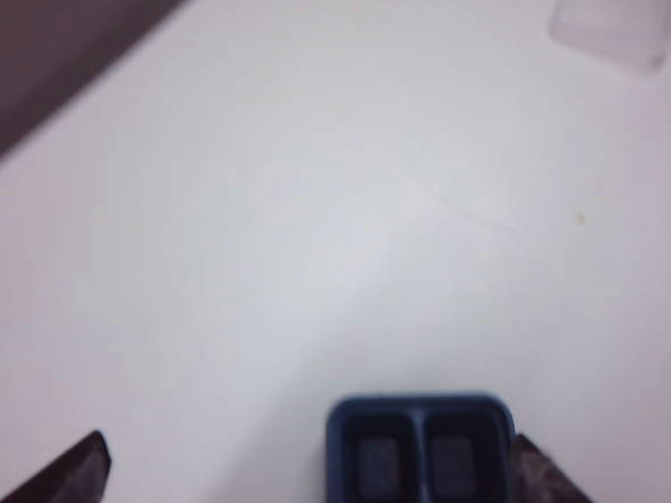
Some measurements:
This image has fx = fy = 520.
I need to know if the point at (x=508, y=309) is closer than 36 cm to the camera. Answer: Yep.
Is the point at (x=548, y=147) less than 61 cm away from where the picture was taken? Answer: Yep.
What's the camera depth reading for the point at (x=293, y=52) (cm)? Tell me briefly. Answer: Somewhere near 30.0 cm.
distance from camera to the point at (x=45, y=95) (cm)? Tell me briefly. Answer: It's about 66.5 cm away.
